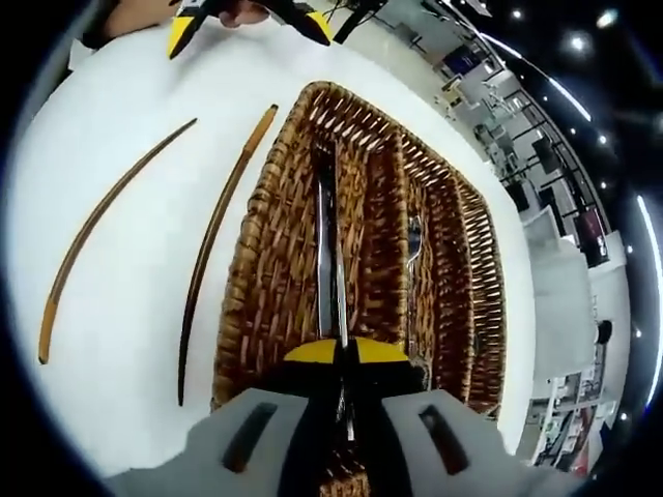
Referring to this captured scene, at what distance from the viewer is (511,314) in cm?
32.9

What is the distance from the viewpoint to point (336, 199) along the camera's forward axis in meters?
0.155

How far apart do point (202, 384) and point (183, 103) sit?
21.0 centimetres

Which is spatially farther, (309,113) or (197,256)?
(309,113)

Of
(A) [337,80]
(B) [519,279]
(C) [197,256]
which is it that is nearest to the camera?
(C) [197,256]

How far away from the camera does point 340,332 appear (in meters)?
0.123

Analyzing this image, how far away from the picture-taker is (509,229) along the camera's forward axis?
46.2cm

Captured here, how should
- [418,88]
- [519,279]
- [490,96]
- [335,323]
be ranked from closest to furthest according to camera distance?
[335,323], [519,279], [418,88], [490,96]

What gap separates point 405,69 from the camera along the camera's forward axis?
281.8 cm

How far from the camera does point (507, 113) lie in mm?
3258

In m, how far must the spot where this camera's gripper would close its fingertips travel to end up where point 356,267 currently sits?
0.045

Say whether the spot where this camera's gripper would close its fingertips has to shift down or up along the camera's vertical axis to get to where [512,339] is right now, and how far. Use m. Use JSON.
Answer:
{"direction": "down", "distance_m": 0.144}

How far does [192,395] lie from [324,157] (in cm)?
19.5

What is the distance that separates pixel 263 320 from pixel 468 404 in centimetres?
23.4

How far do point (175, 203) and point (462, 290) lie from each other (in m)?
0.227

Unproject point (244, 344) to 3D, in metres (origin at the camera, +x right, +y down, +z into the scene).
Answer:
(-0.053, 0.056, 0.100)

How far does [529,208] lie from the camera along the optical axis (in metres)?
2.728

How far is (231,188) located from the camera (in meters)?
0.128

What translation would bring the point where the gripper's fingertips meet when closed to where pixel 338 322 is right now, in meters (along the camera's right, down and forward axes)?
(-0.014, -0.005, 0.000)

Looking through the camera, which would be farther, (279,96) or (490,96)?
(490,96)

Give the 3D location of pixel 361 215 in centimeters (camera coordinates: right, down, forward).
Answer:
(1.4, -2.0, 17.2)

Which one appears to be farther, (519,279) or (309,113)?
(519,279)

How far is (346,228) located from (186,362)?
5.54 inches

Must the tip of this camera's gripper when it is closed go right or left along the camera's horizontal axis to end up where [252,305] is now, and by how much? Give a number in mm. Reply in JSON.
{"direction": "left", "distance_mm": 62}

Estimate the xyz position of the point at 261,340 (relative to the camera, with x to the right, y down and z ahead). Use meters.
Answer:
(-0.045, 0.055, 0.106)

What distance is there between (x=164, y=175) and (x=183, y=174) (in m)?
0.015

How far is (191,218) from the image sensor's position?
110mm
